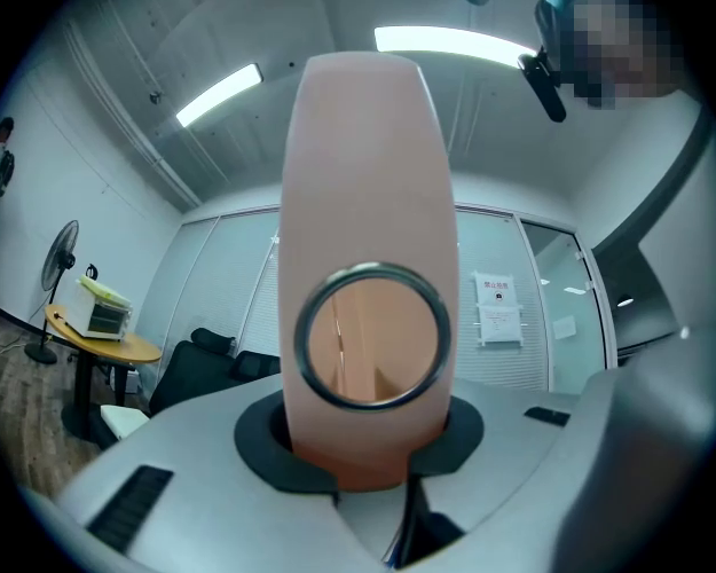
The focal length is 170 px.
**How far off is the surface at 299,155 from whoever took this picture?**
approx. 5.1 cm

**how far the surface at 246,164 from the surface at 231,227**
approx. 148.9 cm

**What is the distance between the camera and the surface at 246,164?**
approx. 215.6 cm

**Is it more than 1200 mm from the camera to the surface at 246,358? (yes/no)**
no

